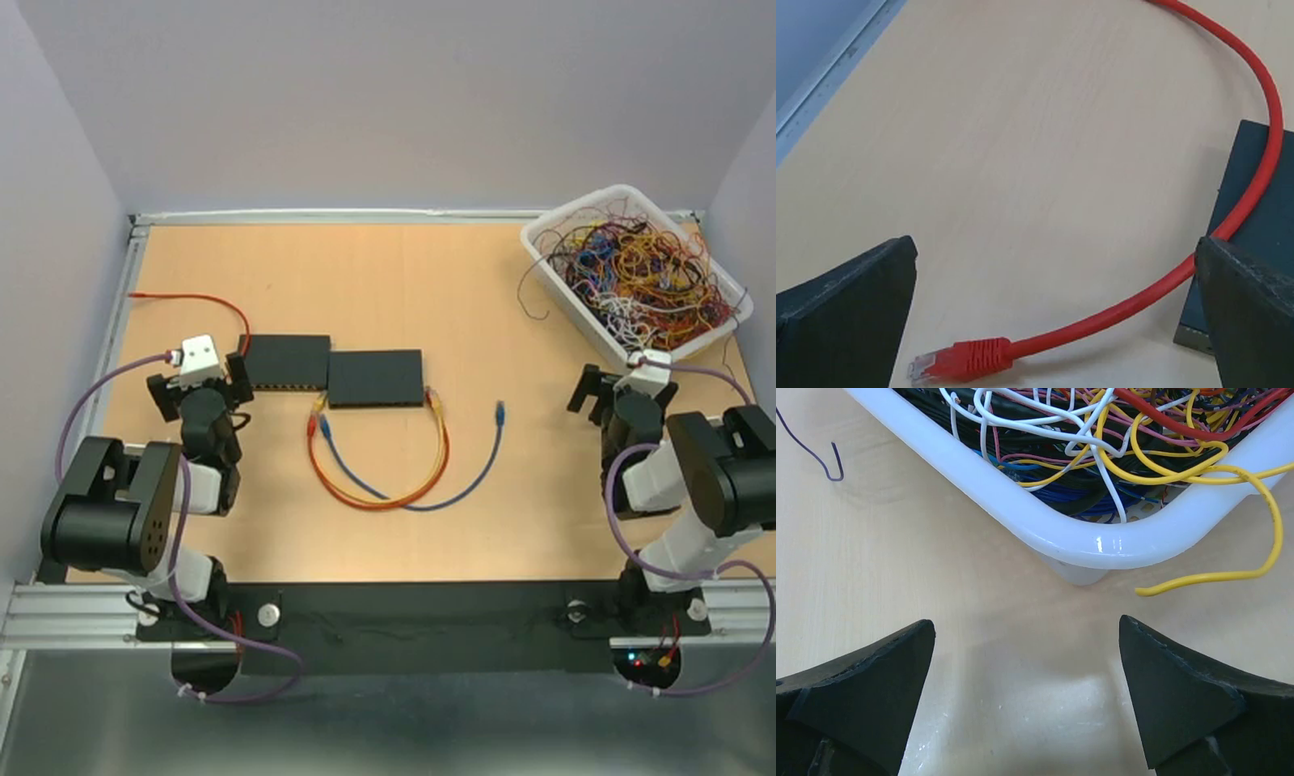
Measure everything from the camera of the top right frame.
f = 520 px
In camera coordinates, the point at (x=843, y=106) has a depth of 12 inches.
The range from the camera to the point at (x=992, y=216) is 10 inches.
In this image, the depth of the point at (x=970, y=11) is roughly 13 inches.
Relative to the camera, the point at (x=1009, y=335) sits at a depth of 8 inches.
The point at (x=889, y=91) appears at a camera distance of 12 inches.
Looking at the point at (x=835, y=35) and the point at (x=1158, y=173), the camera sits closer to the point at (x=1158, y=173).
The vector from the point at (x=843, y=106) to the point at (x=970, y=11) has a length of 4 inches.
